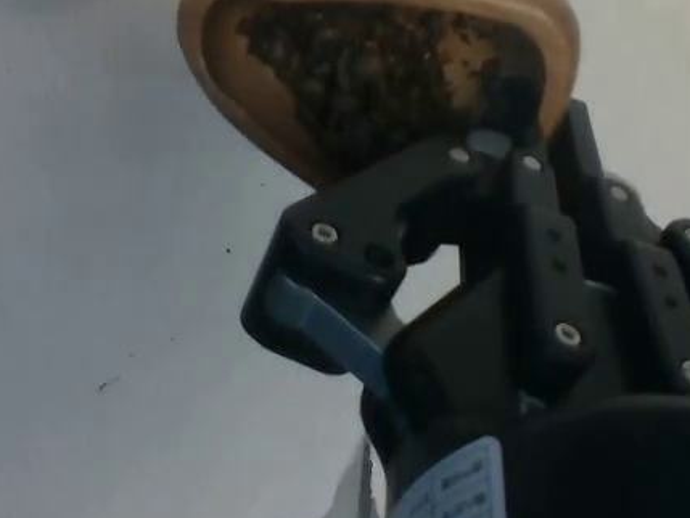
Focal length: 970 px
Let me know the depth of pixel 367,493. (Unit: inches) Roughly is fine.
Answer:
The range from the camera to pixel 367,493 is 25 in.
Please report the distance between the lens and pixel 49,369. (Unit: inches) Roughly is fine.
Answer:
Measured from the camera, pixel 49,369 is 22 in away.
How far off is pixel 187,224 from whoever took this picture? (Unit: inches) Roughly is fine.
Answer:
From the lens, pixel 187,224 is about 20 in away.
